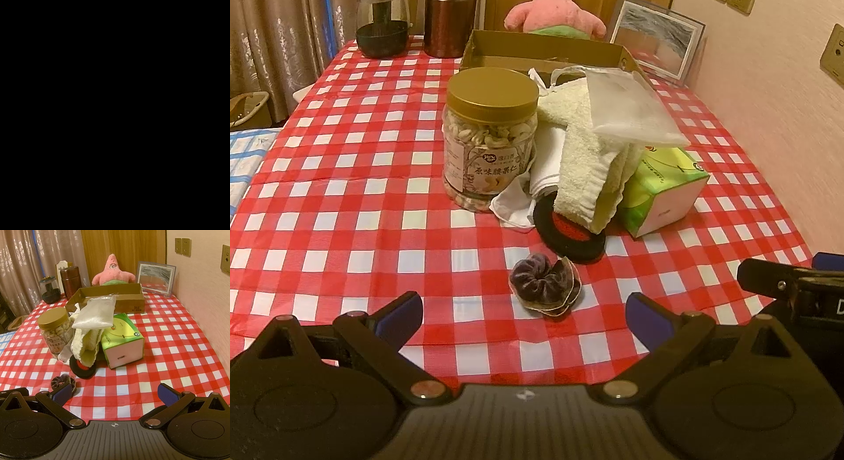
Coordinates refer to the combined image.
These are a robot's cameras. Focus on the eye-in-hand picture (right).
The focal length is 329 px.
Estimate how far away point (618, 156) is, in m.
0.306
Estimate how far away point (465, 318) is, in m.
0.281
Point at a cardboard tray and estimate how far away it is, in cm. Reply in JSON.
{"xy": [547, 54], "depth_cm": 65.2}
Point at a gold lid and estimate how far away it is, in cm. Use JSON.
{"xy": [491, 93], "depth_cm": 29.4}
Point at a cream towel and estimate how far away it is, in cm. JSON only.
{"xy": [589, 166], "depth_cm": 31.1}
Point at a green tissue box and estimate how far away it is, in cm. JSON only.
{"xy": [663, 188], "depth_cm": 30.6}
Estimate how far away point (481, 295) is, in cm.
30.0
